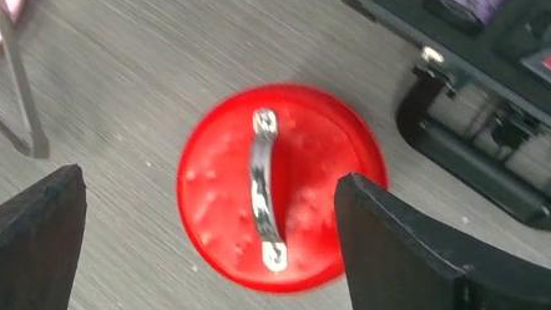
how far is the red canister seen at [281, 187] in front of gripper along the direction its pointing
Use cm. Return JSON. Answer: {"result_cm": 5.8}
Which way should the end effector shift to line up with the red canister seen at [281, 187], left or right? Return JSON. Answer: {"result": "right"}
